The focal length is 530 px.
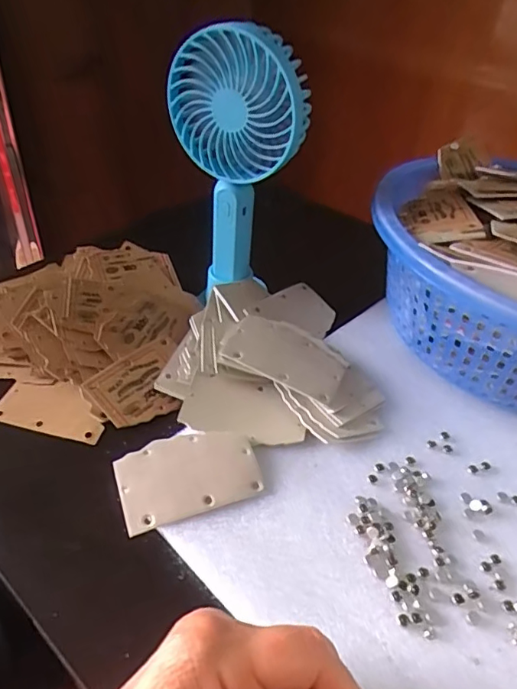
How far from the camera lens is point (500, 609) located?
28.2cm

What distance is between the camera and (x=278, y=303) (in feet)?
1.466

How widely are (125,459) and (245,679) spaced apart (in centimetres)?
16.5

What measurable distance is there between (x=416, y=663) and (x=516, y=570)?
0.269 feet

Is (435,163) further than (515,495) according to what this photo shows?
Yes

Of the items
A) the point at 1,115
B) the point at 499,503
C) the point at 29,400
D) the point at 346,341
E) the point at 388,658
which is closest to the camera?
the point at 388,658

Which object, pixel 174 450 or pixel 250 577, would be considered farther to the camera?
pixel 174 450

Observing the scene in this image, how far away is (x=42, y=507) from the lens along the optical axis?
1.047 feet

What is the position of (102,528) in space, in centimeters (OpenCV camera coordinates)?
(-9.1, 10.8, 31.0)

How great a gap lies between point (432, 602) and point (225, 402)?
0.567ft

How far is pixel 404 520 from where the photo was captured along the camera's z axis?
31.8 centimetres

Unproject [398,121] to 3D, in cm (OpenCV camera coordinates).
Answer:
(36.8, -58.7, 139.5)

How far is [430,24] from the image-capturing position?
1.227 meters

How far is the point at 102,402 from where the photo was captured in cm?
37.0

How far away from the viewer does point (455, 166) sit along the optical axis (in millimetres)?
475

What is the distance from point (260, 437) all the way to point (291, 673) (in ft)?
0.547

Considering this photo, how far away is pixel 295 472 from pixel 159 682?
6.48 inches

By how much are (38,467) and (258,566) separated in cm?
15.6

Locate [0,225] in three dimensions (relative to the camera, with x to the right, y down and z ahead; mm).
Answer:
(-343, -158, 707)

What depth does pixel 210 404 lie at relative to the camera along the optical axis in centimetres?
36.6

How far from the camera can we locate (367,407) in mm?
376

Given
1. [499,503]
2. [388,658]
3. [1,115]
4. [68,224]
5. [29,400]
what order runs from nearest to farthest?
[388,658] → [499,503] → [29,400] → [1,115] → [68,224]

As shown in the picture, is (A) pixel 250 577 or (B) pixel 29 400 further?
(B) pixel 29 400
